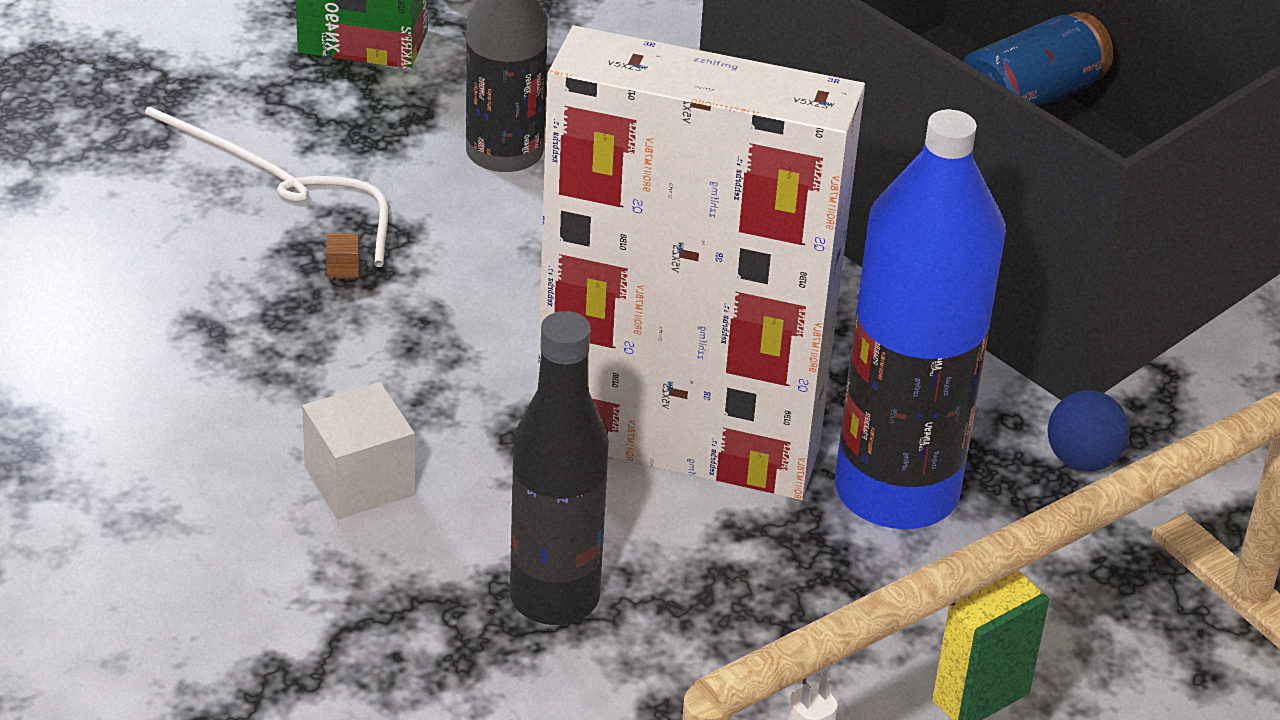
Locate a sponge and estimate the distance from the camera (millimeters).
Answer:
[990, 648], 1623 millimeters

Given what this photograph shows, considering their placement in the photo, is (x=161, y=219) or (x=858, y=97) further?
(x=161, y=219)

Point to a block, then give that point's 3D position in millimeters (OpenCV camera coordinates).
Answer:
[359,450], at (-187, 60, 1843)

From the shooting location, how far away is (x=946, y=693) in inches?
65.37

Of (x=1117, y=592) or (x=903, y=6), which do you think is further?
(x=903, y=6)

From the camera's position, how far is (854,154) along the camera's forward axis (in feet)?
5.811

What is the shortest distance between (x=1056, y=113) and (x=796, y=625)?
63.0cm

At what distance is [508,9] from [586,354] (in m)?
0.484

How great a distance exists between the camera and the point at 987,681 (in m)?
1.644

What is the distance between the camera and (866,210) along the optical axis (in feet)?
6.802

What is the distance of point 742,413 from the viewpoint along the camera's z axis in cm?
187.4

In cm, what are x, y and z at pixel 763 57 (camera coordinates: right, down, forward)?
(9.3, -22.8, 208.5)

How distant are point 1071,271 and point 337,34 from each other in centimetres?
67.2

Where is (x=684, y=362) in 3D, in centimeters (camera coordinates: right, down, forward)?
(3.0, 0.2, 185.9)

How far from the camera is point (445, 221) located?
2.125 metres

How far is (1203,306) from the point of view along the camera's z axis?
205.6cm

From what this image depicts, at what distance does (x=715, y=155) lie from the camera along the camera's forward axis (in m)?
1.742

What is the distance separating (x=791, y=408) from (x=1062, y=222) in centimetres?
23.8

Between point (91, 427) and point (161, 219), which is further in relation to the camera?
point (161, 219)
